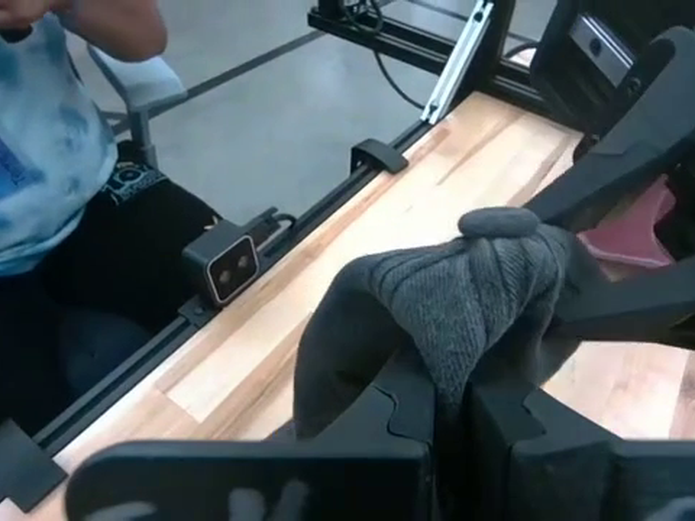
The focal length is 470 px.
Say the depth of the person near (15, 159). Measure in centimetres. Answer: 60.3
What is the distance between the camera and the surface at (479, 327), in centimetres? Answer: 8.7
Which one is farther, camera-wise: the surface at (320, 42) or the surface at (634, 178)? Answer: surface at (320, 42)
